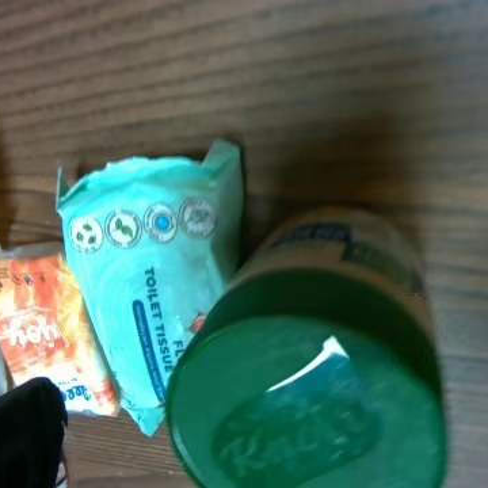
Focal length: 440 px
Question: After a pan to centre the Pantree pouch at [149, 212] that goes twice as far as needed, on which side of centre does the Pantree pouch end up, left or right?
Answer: right

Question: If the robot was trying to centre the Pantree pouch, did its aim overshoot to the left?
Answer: no

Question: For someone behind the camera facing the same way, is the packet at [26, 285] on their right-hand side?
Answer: no

